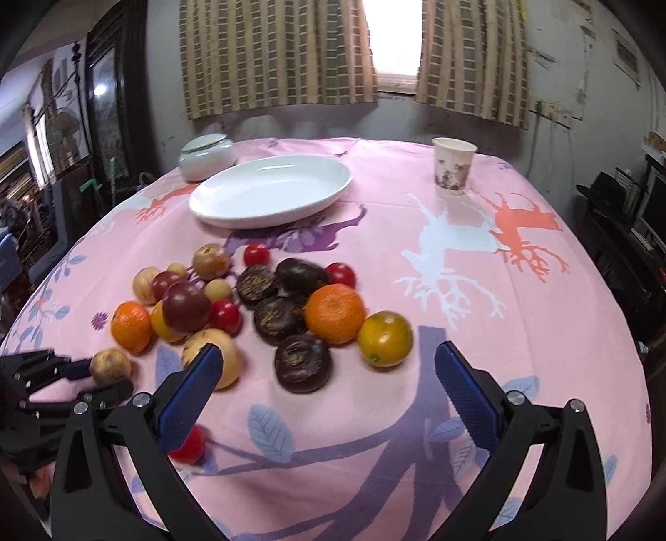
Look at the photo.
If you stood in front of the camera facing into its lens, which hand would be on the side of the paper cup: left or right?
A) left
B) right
A
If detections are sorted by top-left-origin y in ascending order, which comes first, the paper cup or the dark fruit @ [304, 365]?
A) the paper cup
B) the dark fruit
A
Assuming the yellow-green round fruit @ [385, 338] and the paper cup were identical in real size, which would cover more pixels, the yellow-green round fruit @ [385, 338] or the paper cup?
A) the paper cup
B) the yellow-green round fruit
B
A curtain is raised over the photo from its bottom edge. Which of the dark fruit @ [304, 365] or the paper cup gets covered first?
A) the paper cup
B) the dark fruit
B
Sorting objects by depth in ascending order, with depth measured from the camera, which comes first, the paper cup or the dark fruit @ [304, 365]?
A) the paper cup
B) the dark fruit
B
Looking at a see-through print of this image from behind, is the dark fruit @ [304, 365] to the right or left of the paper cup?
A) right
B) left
A
